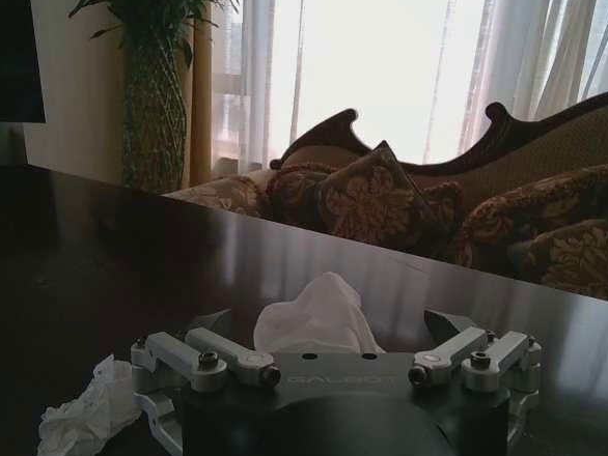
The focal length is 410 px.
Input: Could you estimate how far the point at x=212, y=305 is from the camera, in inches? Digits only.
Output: 11.5
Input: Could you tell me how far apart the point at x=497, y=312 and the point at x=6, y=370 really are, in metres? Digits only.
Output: 0.323
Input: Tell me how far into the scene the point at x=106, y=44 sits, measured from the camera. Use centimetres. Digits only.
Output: 250.5
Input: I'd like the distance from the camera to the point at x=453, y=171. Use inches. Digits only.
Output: 60.1
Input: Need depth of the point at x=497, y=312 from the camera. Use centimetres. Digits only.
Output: 31.3
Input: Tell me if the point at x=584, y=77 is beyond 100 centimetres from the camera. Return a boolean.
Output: True
